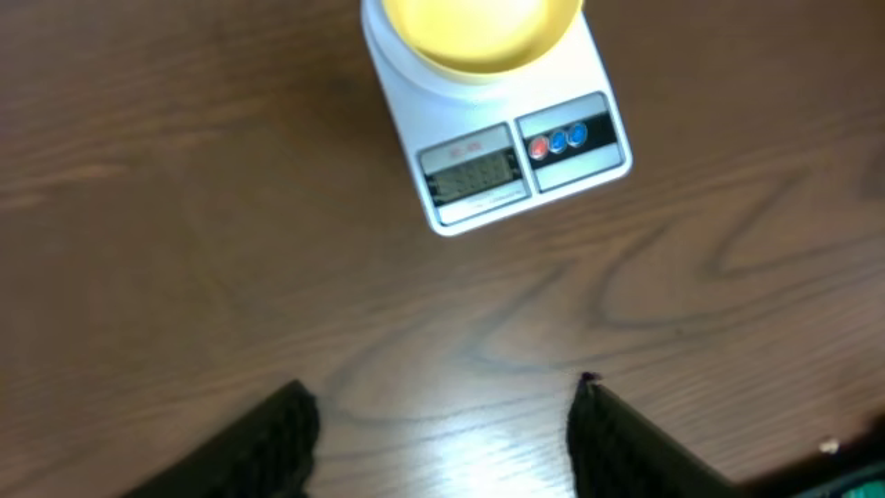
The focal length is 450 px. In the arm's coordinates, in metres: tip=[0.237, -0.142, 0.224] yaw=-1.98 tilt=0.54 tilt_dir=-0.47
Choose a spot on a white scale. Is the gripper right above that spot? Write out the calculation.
White scale: at (515, 143)
Spot straight below the gripper: (432, 322)
Offset right in the picture ≈ 0.055 m
Offset up in the picture ≈ 0.126 m
Picture right, in the arm's axes = (cos(yaw), sin(yaw)) = (cos(-1.98), sin(-1.98)) = (-0.398, -0.917)
Picture up, in the arm's axes = (-sin(yaw), cos(yaw)) = (0.917, -0.398)
Move = offset right × picture right + offset up × picture up = 0.055 × (-0.398, -0.917) + 0.126 × (0.917, -0.398) = (0.094, -0.101) m
Goal = tip + move = (0.237, -0.142) + (0.094, -0.101) = (0.331, -0.243) m
Distance to move = √(0.094² + (-0.101)²) = 0.138 m
Lined up (within 0.02 m)? 0.138 ≥ 0.02, so no
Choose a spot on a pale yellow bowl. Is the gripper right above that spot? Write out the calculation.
Pale yellow bowl: at (477, 39)
Spot straight below the gripper: (432, 322)
Offset right in the picture ≈ 0.027 m
Offset up in the picture ≈ 0.187 m
Picture right, in the arm's axes = (cos(yaw), sin(yaw)) = (cos(-1.98), sin(-1.98)) = (-0.398, -0.917)
Picture up, in the arm's axes = (-sin(yaw), cos(yaw)) = (0.917, -0.398)
Move = offset right × picture right + offset up × picture up = 0.027 × (-0.398, -0.917) + 0.187 × (0.917, -0.398) = (0.161, -0.099) m
Goal = tip + move = (0.237, -0.142) + (0.161, -0.099) = (0.398, -0.241) m
Distance to move = √(0.161² + (-0.099)²) = 0.189 m
Lined up (within 0.02 m)? 0.189 ≥ 0.02, so no
